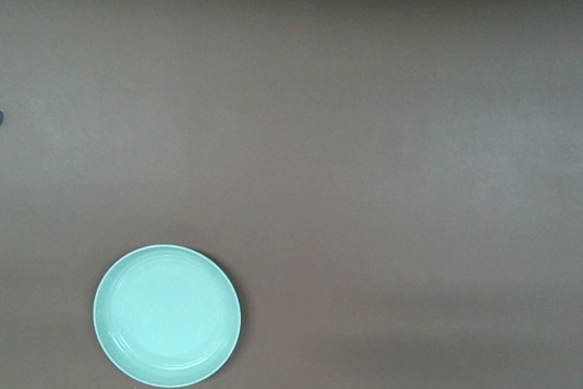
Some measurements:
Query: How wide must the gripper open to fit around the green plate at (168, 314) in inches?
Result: I'd say 7.9in.
